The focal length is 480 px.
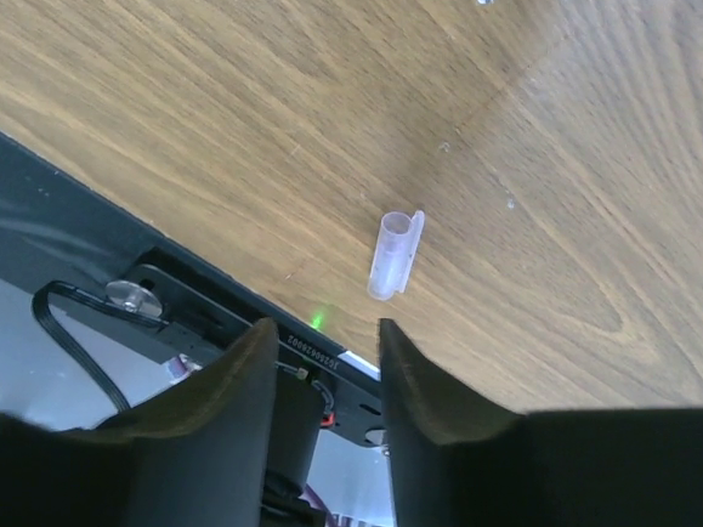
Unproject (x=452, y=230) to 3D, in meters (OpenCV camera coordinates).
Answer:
(0.036, -0.012, 0.170)

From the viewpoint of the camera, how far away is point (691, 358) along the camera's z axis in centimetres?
19.8

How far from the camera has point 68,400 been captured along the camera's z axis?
0.430 m

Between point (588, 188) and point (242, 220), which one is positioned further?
point (242, 220)

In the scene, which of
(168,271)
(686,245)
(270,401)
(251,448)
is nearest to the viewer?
(251,448)

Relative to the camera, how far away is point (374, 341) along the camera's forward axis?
24.0cm

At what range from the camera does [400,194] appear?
0.532ft

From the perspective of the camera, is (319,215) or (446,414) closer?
(446,414)

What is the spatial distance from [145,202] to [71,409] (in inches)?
14.28

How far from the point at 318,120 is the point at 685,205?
113 mm

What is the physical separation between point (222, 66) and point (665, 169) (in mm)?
130

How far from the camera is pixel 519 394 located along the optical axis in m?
0.250

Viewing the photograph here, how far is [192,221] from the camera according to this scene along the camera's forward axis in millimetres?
197

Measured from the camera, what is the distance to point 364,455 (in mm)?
372

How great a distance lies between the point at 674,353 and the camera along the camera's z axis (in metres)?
0.197

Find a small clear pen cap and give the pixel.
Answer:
(393, 254)

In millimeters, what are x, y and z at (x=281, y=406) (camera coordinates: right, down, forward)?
(-35, 71, 235)

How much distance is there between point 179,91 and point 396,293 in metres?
0.115
